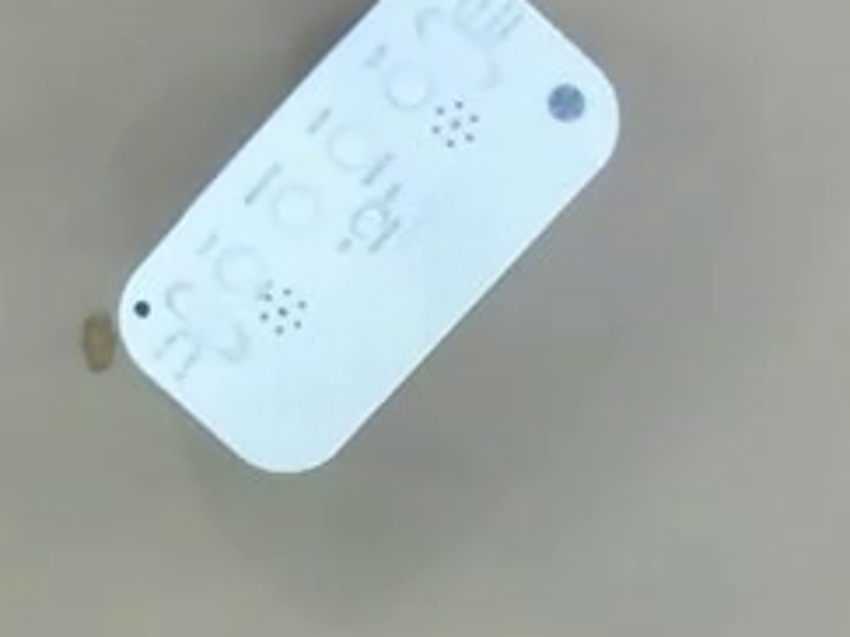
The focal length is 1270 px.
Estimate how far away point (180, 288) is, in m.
0.316
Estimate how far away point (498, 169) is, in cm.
31.1
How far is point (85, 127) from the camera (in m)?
0.354
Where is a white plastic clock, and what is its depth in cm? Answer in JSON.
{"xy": [449, 124], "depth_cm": 30.8}
